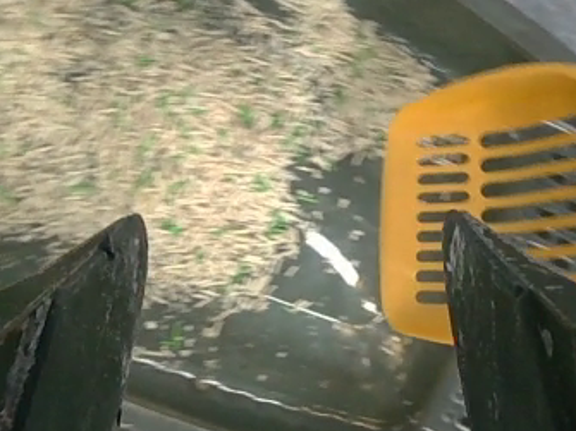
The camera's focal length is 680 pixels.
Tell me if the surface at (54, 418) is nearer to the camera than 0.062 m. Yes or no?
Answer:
No
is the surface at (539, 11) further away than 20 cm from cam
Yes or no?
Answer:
Yes
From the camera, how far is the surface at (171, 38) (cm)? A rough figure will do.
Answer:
That's 34 cm.
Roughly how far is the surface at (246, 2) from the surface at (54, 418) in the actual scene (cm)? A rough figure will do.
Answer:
Looks like 29 cm.
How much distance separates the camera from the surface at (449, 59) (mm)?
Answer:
Depth: 387 mm.
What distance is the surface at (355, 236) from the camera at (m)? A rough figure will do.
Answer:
Roughly 0.38 m from the viewpoint.
